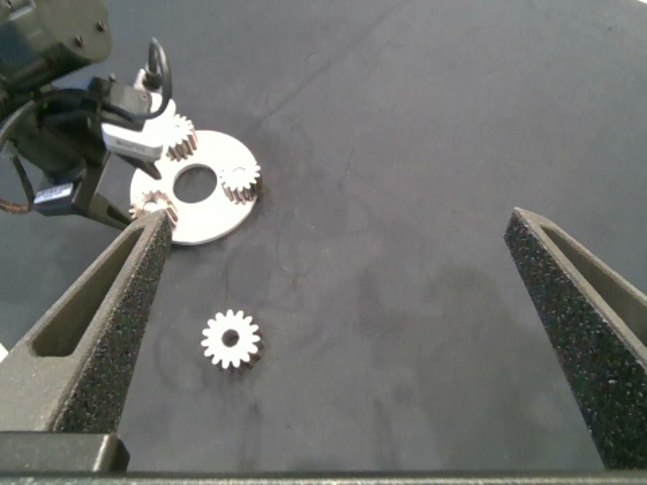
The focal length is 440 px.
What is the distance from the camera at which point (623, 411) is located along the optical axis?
81mm

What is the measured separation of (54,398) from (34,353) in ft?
0.042

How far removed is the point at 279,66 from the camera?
54.5cm

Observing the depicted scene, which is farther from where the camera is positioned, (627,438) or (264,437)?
(264,437)

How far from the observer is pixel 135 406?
37.9 centimetres

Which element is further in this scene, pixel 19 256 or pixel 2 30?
pixel 19 256

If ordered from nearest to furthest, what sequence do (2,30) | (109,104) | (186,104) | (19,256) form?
1. (2,30)
2. (109,104)
3. (19,256)
4. (186,104)

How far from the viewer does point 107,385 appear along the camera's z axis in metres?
0.079

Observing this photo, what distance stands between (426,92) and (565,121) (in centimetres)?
15.9

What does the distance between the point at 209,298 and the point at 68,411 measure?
14.25 inches

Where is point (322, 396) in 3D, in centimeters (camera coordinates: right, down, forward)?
(-0.1, 13.6, 38.6)

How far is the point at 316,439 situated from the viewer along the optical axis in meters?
0.372

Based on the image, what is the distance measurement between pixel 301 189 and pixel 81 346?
0.404 m

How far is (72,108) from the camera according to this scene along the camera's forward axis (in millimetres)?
288

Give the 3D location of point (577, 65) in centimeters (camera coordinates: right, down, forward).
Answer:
(30.8, -21.5, 54.6)

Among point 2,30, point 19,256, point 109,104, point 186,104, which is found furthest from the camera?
point 186,104

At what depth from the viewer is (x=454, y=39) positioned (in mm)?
564

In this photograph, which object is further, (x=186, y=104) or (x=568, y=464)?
(x=186, y=104)

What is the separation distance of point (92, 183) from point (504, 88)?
46.4 centimetres

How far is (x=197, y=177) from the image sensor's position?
1.554ft

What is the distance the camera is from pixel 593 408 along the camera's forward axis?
0.292 feet

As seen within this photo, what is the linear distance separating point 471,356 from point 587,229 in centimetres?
18.4

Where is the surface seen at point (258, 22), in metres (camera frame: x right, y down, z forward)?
(-0.088, -0.294, 0.578)
